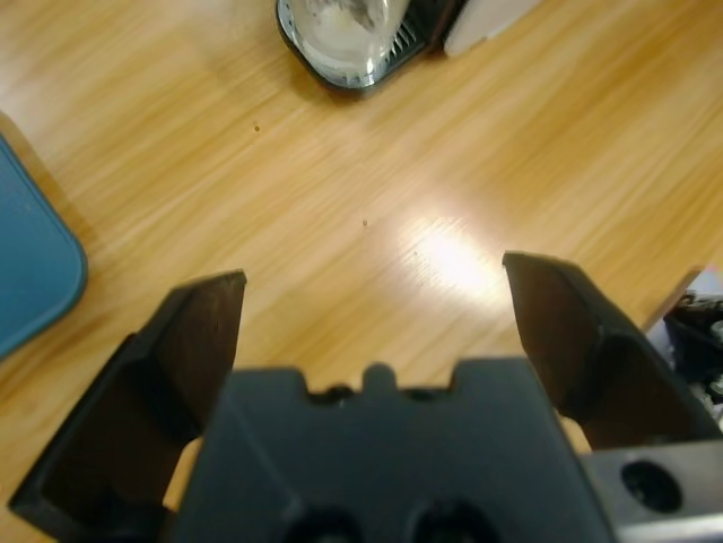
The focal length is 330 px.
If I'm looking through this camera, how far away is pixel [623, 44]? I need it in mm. about 281 millimetres
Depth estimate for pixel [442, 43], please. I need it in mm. about 235 millimetres
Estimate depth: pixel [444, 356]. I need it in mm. about 250 millimetres
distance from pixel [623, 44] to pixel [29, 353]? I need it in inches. about 19.8 inches
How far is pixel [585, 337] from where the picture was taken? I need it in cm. about 7.8 centimetres
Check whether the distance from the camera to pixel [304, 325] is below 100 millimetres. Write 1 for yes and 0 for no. 0
